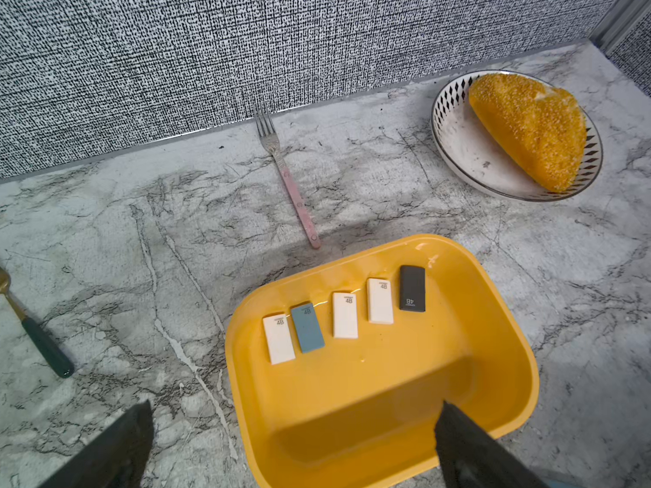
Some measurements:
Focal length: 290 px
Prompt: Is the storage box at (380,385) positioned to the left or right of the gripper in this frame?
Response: right

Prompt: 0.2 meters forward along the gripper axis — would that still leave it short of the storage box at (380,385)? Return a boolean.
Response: false

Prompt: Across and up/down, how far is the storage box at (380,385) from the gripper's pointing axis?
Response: right by 0.091 meters and down by 0.149 meters

